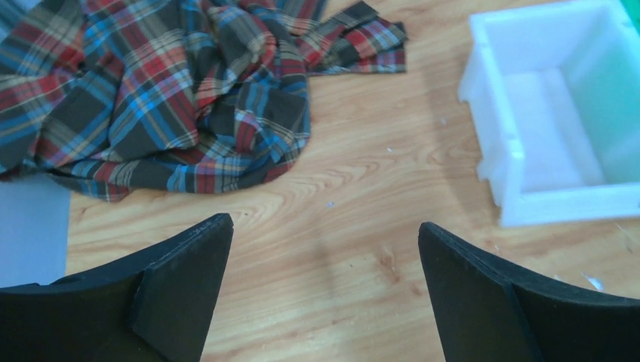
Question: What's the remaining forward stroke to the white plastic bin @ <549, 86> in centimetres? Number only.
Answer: 21.5

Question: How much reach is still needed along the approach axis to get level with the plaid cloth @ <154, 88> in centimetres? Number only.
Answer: 20.6

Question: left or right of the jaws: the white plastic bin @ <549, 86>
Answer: right

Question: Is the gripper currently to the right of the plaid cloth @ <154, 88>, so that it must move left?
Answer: Yes.

